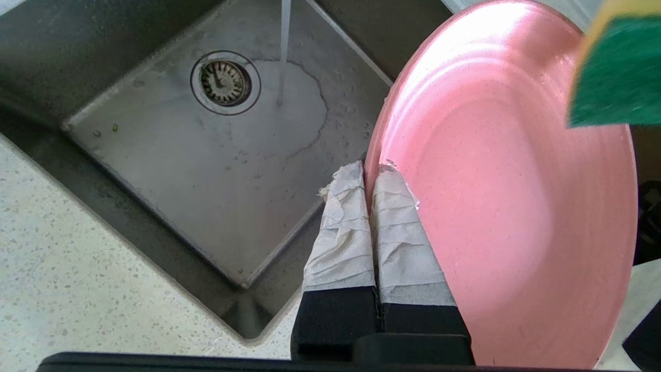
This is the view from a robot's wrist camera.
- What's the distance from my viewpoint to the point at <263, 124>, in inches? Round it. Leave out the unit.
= 24
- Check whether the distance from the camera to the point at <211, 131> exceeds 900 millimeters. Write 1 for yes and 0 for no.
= 0
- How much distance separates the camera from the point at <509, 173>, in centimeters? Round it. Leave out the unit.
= 18
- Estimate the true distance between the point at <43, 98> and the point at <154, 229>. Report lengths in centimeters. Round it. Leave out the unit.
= 22
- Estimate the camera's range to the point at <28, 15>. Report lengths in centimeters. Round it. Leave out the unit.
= 36
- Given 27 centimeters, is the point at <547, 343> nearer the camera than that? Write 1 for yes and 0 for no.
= 1
